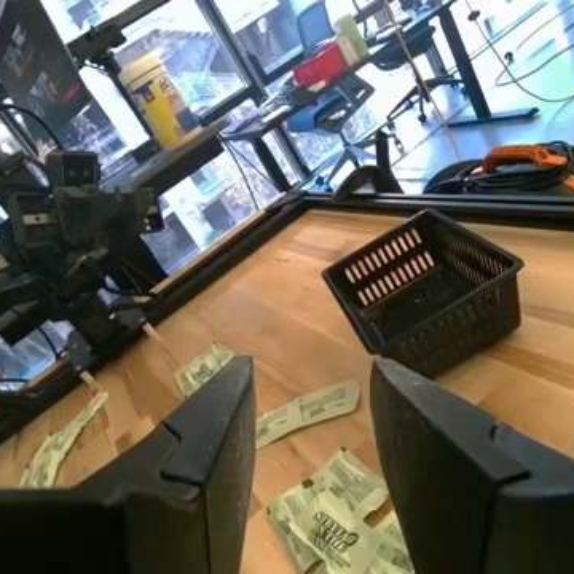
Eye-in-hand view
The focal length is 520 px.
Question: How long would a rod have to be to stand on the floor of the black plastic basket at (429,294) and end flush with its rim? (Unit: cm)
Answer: 5 cm

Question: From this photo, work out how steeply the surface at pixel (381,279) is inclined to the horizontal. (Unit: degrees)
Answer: 83°

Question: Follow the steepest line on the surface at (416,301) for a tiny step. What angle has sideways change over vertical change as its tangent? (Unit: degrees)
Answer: 90°

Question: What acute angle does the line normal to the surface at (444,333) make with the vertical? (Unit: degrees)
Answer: 76°

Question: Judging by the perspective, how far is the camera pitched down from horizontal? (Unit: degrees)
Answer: 24°

